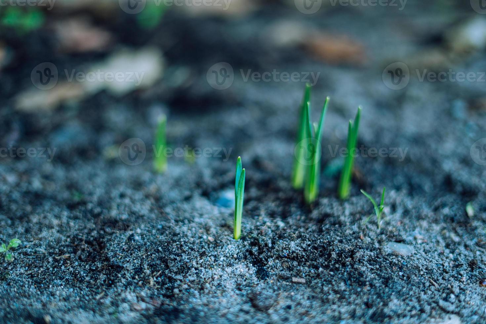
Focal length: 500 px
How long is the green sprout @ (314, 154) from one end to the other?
around 0.082 m
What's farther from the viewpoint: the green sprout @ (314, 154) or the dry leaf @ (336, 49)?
the dry leaf
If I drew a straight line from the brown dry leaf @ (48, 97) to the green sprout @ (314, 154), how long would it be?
around 0.304 m
